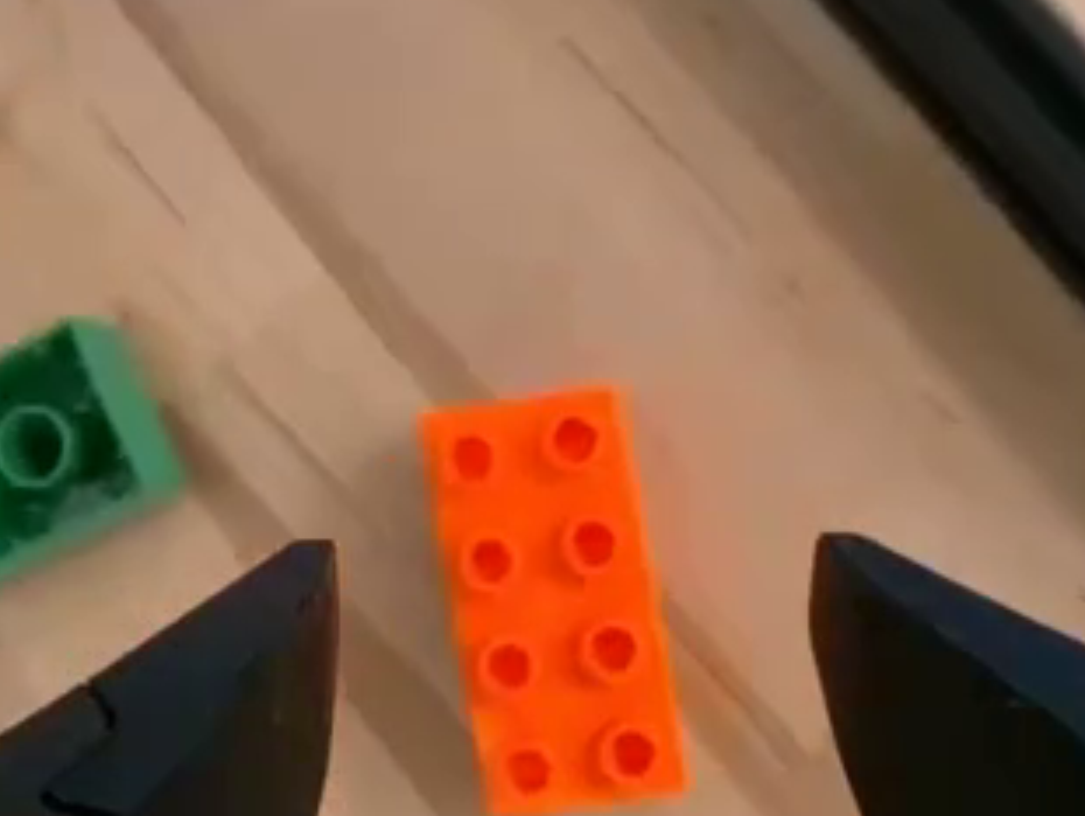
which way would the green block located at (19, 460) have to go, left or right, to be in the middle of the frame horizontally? right
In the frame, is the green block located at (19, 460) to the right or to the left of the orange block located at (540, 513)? left
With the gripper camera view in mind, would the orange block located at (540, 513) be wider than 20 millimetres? Yep.
